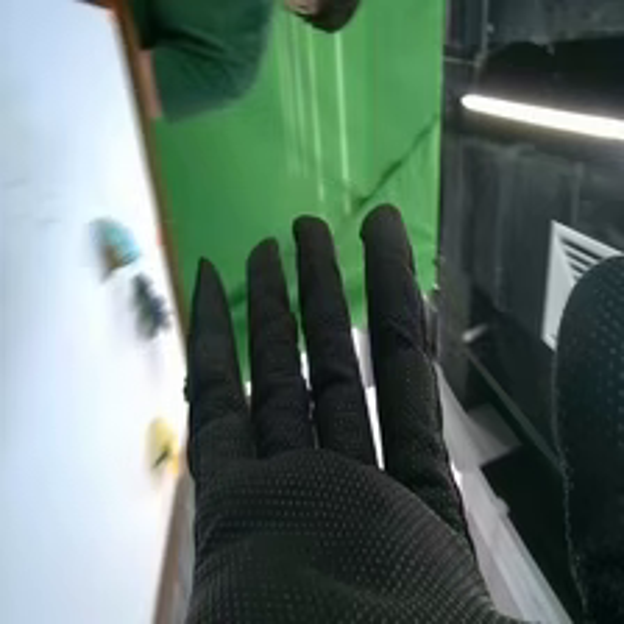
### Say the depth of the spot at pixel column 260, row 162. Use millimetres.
Depth: 1419 mm.

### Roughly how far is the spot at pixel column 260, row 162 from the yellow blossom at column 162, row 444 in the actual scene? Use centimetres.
My estimate is 116.2 cm.

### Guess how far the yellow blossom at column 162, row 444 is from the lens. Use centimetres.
The depth is 35.4 cm.

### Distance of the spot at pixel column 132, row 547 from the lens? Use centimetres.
Estimated at 27.1 cm.

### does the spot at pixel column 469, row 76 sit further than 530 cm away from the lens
no

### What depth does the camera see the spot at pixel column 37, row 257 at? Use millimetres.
202 mm or so.

